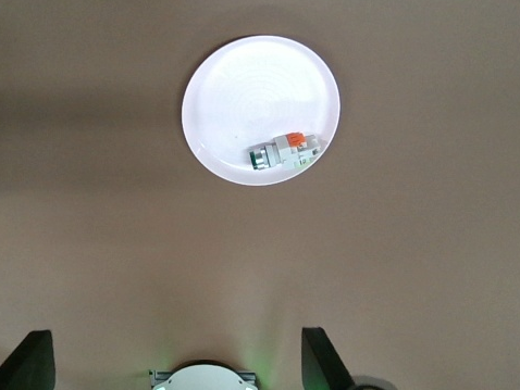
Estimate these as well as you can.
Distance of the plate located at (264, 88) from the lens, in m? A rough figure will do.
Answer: Its depth is about 0.50 meters.
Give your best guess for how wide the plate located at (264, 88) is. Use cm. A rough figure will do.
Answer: The plate located at (264, 88): about 19 centimeters.
